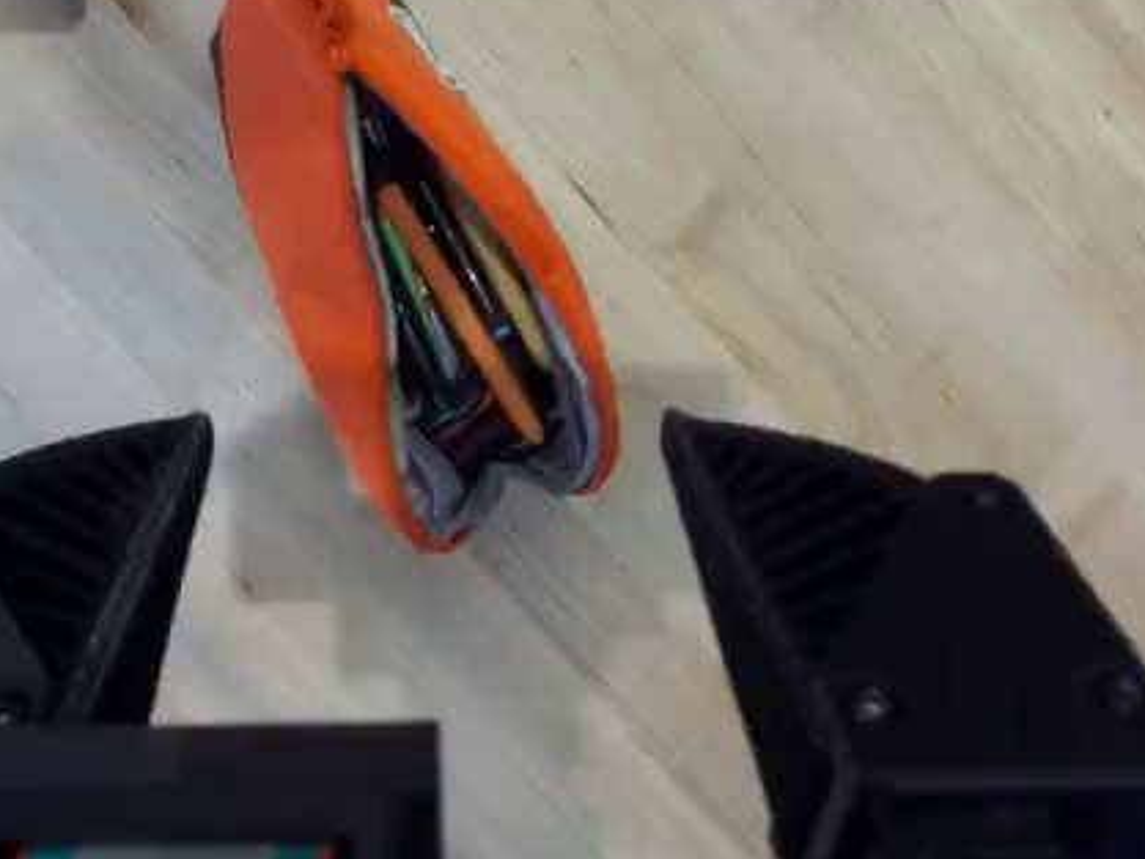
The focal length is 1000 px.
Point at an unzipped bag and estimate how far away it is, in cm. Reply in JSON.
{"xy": [355, 259], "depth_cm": 32.7}
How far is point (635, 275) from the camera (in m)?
0.42
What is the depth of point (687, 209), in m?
0.42
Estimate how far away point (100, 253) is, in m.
0.41
